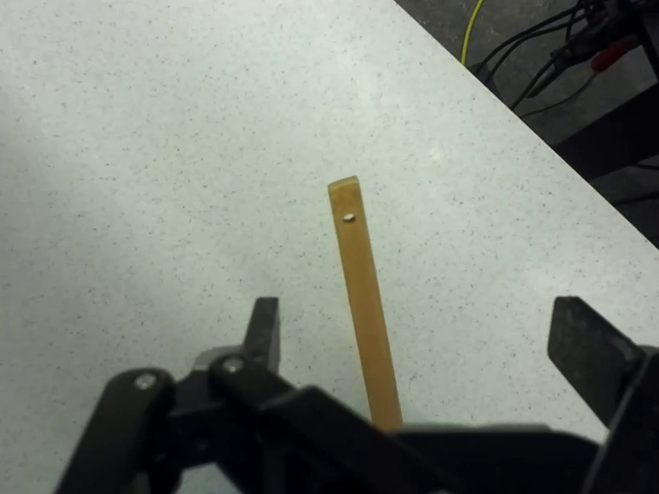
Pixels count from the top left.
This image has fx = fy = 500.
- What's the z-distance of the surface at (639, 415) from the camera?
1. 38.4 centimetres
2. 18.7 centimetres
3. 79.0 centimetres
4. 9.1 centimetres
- 4.
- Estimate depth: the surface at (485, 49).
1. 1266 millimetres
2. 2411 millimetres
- 1.
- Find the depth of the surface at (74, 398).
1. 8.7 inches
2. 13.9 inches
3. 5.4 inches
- 2.
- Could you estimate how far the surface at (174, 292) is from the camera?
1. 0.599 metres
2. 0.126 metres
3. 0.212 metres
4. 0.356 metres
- 4.
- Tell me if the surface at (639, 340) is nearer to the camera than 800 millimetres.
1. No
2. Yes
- 2.
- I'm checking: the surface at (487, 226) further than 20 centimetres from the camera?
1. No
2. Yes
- 2.
